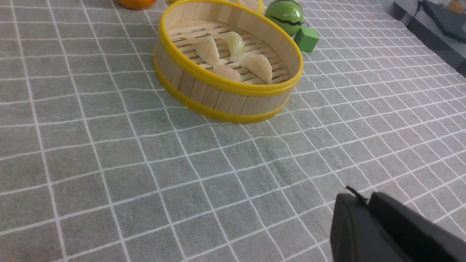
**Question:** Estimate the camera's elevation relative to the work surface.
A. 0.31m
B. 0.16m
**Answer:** A

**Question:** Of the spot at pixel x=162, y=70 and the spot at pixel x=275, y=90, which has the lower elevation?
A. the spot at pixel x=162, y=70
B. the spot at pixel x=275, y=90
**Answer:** A

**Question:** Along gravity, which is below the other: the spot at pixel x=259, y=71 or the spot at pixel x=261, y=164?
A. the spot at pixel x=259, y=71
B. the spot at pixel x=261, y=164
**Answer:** B

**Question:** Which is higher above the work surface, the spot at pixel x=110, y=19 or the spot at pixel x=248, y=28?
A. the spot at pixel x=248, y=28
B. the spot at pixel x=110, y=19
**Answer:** A

